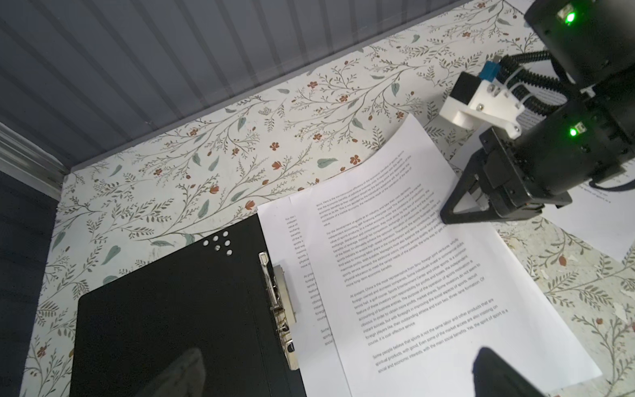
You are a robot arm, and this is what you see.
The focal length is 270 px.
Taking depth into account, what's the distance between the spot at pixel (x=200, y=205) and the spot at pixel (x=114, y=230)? Around 14.6 centimetres.
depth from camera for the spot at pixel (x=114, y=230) Around 45.8 centimetres.
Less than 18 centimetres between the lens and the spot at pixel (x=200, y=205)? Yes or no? No.
